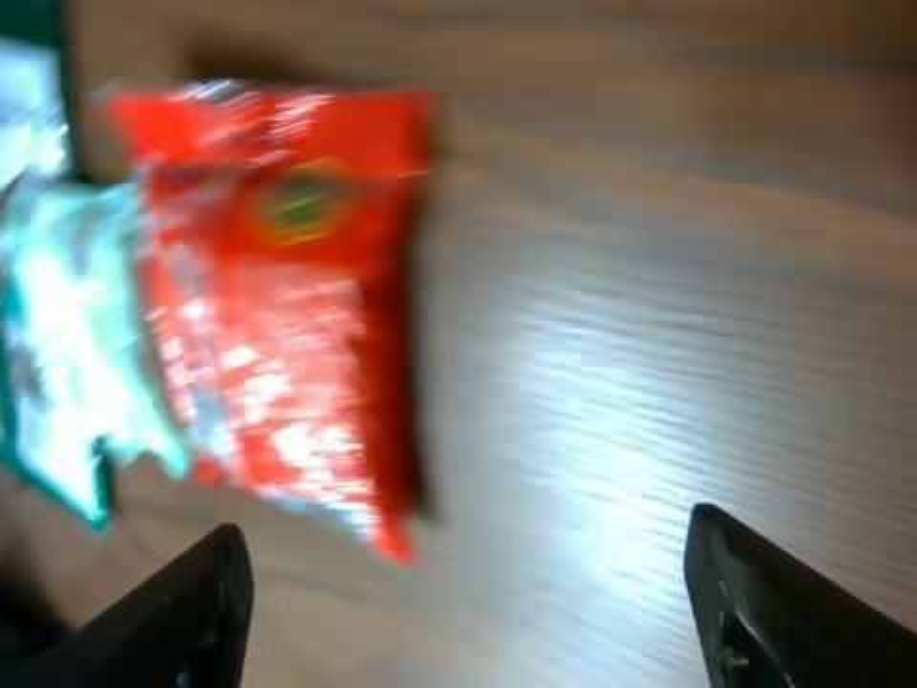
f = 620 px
Query: Laying a cloth over one half of the frame, left or right, which half leaves the red snack pouch uncovered?
Result: right
Query: During a left-to-right gripper sweep in the camera's view, is the red snack pouch reached after or before the gripper's present spot?
Result: before
Query: Would it be accurate to say the packet at <90, 409> is farther from the camera than the red snack pouch?
Result: yes
Query: Which way should the gripper move sideways to back away from the packet at <90, 409>, right or left, from the camera's view?
Result: right
Query: Where should a robot be, right or left of the packet at <90, 409>, to push it away from the side edge of the picture it's nearest?
Result: left
Query: Comparing closeness to the camera, which of these claims is accurate: the red snack pouch is nearer or the packet at <90, 409> is nearer?
Result: the red snack pouch is nearer
